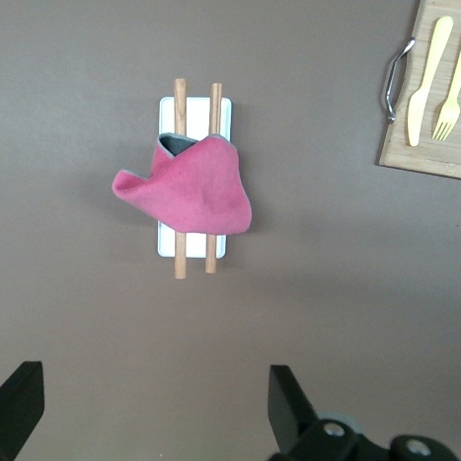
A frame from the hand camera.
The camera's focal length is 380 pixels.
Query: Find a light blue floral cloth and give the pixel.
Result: not found
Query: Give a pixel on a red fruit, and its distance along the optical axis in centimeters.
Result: not in this picture
